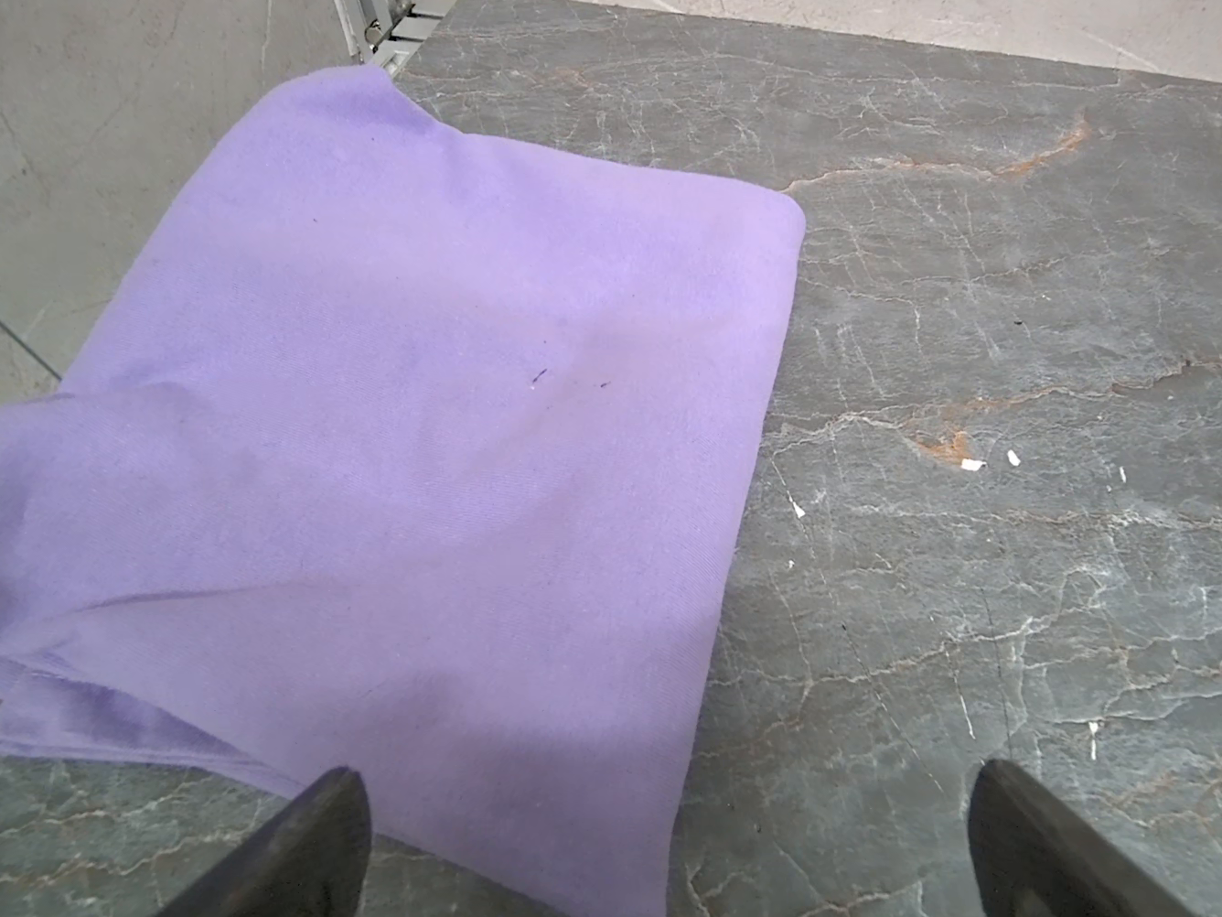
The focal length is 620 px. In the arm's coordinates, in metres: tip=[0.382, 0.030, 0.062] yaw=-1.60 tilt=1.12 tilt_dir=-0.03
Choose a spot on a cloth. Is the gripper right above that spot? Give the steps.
Cloth: pixel (351, 524)
Going straight down, the gripper lands at: (662, 859)
Offset right in the image: about -0.079 m
Offset up in the image: about 0.067 m
Image right, in the arm's axes = (cos(yaw), sin(yaw)) = (cos(-1.60), sin(-1.60)) = (-0.029, -1.000)
Image up, in the arm's axes = (-sin(yaw), cos(yaw)) = (1.000, -0.029)
Move = offset right * image right + offset up * image up = -0.079 * (-0.029, -1.000) + 0.067 * (1.000, -0.029) = (0.069, 0.077) m
New position = tip + move = (0.382, 0.030) + (0.069, 0.077) = (0.451, 0.107) m
Length of the move = sqrt(0.069^2 + 0.077^2) = 0.103 m
Lined up (within 0.02 m)? 0.103 >= 0.02, so no
